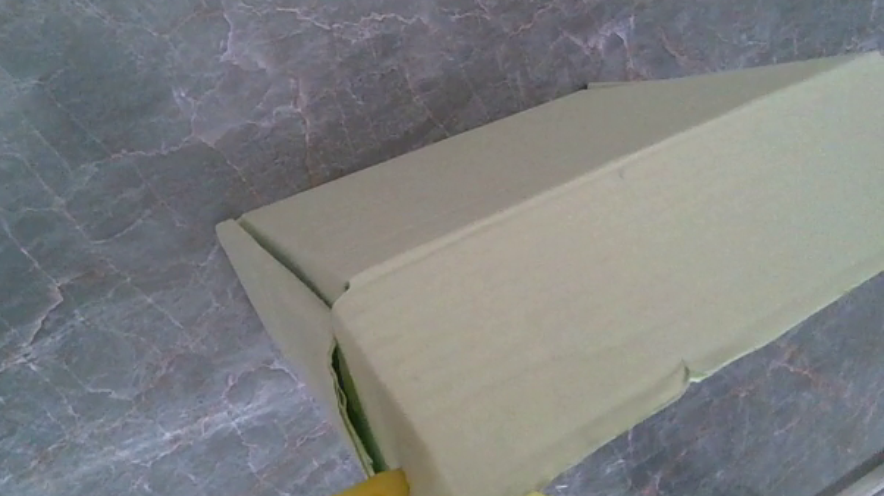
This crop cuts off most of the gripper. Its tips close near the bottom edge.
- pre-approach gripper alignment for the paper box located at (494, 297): 1.2 cm to the right, then 2.9 cm up
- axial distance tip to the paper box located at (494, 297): 1.1 cm
